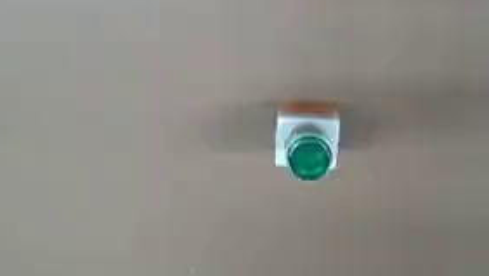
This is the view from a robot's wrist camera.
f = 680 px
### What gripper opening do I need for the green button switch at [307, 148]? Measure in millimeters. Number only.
25

